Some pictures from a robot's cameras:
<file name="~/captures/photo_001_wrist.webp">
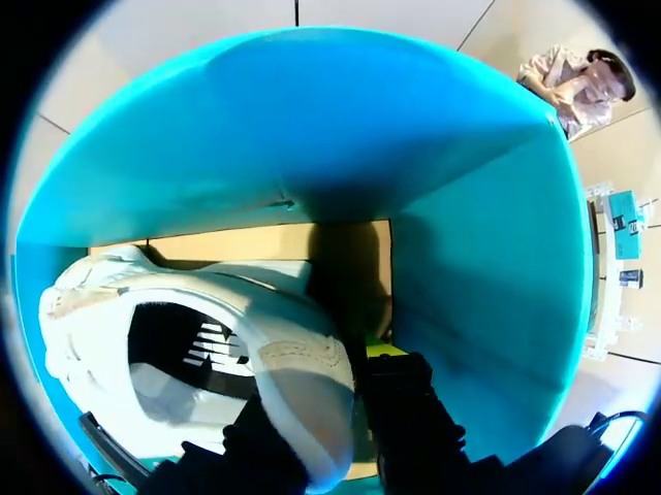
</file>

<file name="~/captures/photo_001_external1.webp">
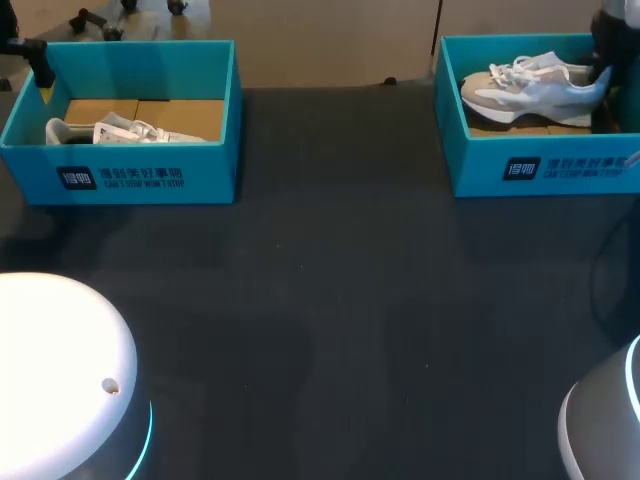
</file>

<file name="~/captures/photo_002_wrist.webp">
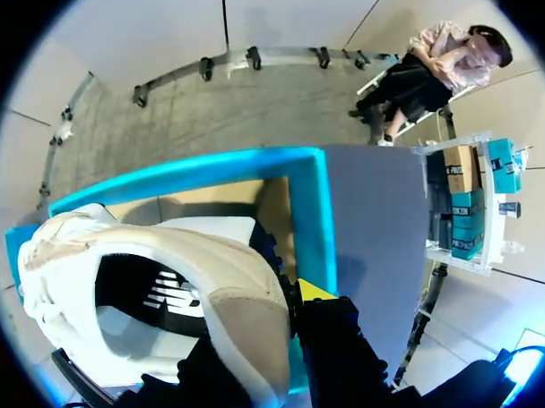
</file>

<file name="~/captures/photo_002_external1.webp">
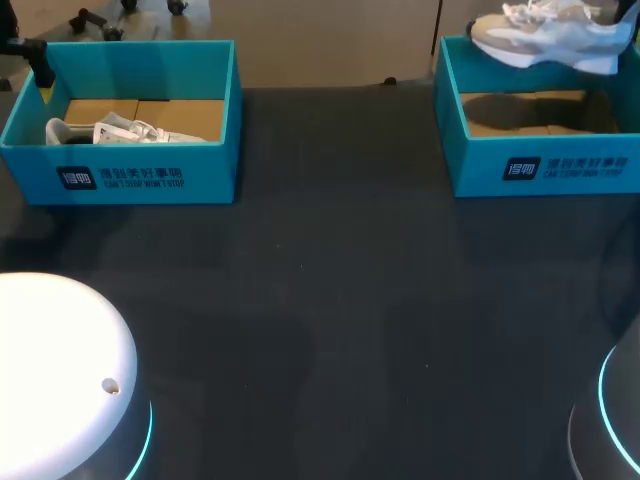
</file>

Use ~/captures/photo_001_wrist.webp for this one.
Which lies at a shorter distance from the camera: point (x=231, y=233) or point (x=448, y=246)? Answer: point (x=448, y=246)
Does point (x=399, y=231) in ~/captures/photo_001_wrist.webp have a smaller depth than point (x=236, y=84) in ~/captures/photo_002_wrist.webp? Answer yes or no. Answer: yes
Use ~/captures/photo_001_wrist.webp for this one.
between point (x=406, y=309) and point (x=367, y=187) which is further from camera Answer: point (x=406, y=309)
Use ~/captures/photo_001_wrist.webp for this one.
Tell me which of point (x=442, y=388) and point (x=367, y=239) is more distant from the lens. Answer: point (x=367, y=239)
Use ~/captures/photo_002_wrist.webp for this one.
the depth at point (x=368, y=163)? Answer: 0.308 m
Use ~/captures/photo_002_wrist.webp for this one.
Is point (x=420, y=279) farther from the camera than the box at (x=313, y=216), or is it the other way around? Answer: point (x=420, y=279)
